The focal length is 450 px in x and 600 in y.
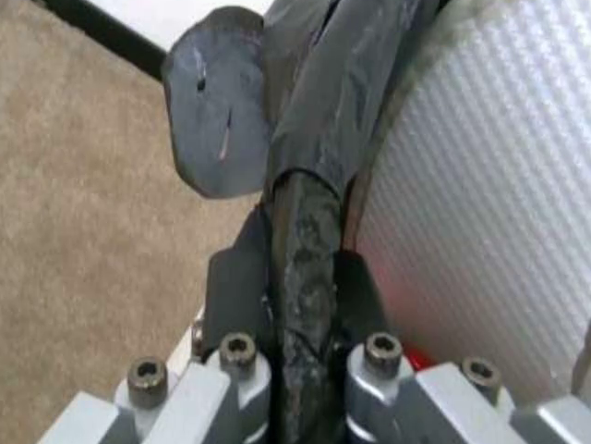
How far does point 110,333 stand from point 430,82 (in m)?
0.529

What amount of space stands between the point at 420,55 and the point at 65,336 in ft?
1.733

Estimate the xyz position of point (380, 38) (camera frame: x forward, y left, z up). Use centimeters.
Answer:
(13.1, -2.3, 3.8)

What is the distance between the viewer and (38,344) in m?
0.515

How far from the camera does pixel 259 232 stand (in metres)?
0.126

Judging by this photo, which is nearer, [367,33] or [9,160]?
[367,33]

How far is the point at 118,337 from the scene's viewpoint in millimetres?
580

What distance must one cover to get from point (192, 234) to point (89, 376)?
25.5 cm

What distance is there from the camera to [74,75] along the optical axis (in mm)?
745

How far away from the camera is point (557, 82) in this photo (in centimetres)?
15.1

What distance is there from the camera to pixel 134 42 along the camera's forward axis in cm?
82.4

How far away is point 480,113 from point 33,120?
2.245 feet

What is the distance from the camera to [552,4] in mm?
144

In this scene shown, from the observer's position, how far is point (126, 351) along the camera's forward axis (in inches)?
22.66

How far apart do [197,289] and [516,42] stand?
595 mm

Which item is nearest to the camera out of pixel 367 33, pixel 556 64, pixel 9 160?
pixel 367 33

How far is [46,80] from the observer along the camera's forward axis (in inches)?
27.72

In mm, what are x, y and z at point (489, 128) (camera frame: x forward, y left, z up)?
(159, -64, 23)

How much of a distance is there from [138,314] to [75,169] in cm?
20.2

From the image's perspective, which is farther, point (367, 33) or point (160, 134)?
point (160, 134)

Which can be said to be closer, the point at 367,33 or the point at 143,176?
the point at 367,33

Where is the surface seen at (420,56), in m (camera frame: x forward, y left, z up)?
(0.157, -0.041, 0.041)

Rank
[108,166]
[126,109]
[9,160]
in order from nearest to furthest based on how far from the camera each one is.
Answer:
[9,160], [108,166], [126,109]
